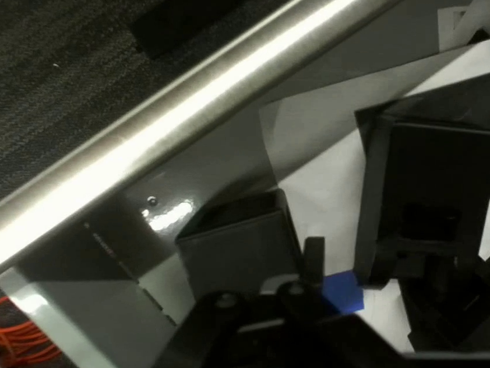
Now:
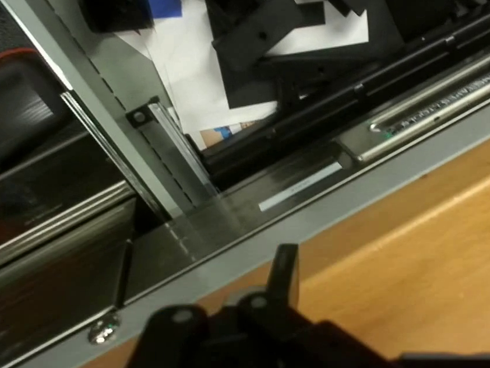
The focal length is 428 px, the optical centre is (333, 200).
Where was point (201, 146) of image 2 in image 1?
out of view
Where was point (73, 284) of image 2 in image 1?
out of view
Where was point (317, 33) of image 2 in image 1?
out of view
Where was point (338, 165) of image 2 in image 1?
out of view
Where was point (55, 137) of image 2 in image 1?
hidden
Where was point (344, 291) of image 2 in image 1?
out of view
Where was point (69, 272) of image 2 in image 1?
out of view
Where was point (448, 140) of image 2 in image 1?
out of view
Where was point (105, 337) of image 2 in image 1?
out of view
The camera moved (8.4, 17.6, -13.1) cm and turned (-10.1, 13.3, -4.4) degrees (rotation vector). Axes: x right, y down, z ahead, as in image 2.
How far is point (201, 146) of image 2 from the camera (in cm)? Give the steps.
In image 1: out of view, so can't triangulate
Depth ≈ 40.5 cm
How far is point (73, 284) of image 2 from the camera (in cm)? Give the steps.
In image 1: out of view, so can't triangulate
Depth ≈ 33.1 cm
